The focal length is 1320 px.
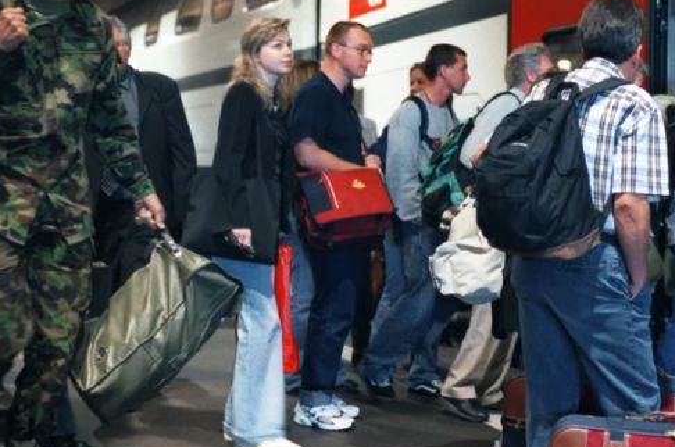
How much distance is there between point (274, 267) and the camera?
17.8ft

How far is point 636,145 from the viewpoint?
372 centimetres

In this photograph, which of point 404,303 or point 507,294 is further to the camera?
point 404,303

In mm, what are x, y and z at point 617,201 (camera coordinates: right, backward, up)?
(797, -3741, 61)

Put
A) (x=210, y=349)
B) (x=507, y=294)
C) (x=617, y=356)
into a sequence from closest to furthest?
1. (x=617, y=356)
2. (x=507, y=294)
3. (x=210, y=349)

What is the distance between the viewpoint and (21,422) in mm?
4270

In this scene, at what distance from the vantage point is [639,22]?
3921 millimetres

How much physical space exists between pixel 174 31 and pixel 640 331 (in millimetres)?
12753

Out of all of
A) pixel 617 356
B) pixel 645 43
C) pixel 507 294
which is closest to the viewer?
pixel 617 356

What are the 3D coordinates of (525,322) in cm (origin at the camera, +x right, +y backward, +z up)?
(57, -401, -30)

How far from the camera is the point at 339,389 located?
23.0 ft

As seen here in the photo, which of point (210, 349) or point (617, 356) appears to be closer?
point (617, 356)

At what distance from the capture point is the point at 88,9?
14.3ft

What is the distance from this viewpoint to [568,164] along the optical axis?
3.70m

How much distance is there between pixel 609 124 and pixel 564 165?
0.63 feet

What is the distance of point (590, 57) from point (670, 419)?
111cm

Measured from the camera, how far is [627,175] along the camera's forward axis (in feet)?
12.3

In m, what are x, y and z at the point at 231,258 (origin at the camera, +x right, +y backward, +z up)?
(-0.42, -5.25, -0.14)

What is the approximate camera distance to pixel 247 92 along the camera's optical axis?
17.5 feet

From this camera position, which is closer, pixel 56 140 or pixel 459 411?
pixel 56 140

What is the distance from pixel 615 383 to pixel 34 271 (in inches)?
73.3

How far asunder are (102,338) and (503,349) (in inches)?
103

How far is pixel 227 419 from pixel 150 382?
1.17m
